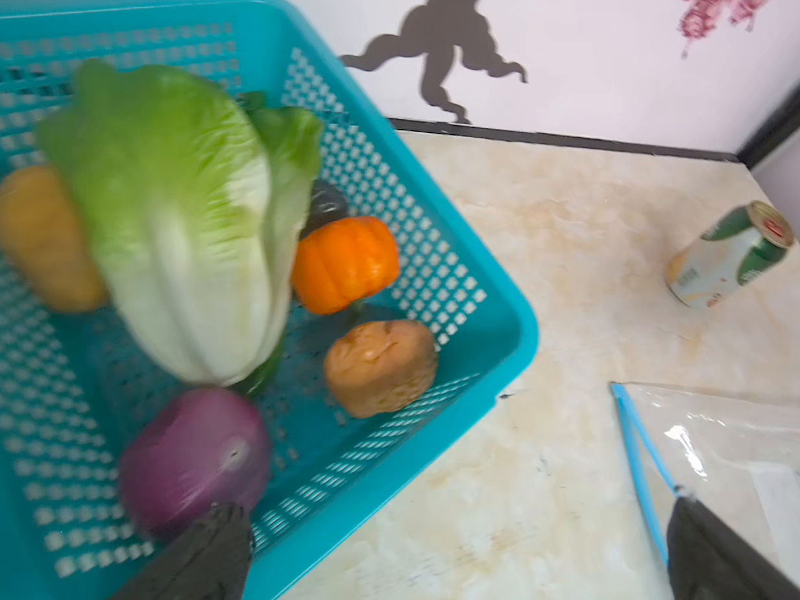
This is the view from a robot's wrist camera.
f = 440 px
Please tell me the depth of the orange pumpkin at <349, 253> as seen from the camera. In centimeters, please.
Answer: Estimated at 29.1 cm.
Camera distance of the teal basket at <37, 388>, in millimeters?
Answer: About 215 mm from the camera.
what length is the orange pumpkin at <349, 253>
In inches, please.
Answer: 3.0 in.
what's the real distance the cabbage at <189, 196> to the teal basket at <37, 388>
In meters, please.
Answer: approx 0.114 m
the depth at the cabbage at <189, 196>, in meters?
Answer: Roughly 0.246 m.
